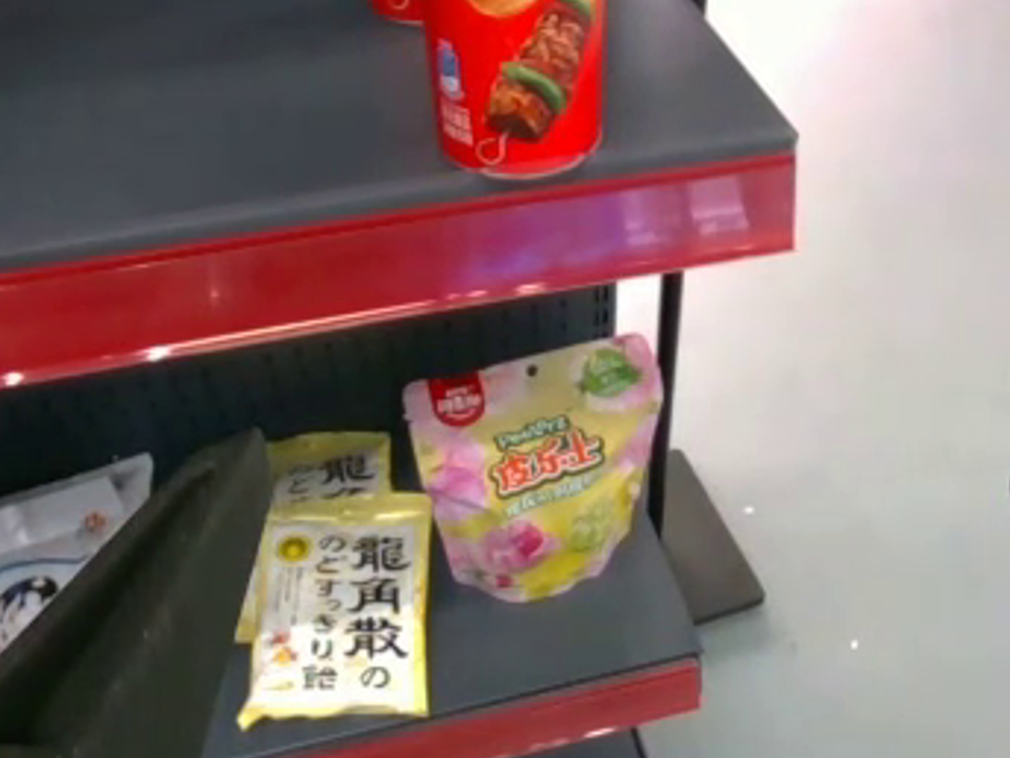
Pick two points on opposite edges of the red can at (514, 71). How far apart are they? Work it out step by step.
Real size ~ 6.3 cm
Opposite edges: (433, 71), (600, 71)
Apparent size = 600 - 433 = 167 px
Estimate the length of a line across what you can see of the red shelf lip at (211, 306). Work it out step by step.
Real size ~ 3.9 cm
Opposite edges: (201, 244), (219, 349)
Apparent size = sqrt((219 - 201)**2 + (349 - 244)**2) = 107 px
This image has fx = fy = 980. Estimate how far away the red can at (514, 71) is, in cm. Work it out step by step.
Distance from the camera = focal length * real size / apparent size = 980 * 6.3 / 167 = 37.0 cm
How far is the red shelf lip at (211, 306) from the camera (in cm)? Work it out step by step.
Distance from the camera = focal length * real size / apparent size = 980 * 3.9 / 107 = 35.7 cm
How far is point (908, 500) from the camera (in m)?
1.57
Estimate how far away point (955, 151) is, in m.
2.13
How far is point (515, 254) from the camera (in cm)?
39.5
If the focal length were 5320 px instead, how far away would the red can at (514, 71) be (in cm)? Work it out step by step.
Distance from the camera = focal length * real size / apparent size = 5320 * 6.3 / 167 = 200.7 cm
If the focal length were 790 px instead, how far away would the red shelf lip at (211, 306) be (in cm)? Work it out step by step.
Distance from the camera = focal length * real size / apparent size = 790 * 3.9 / 107 = 28.8 cm
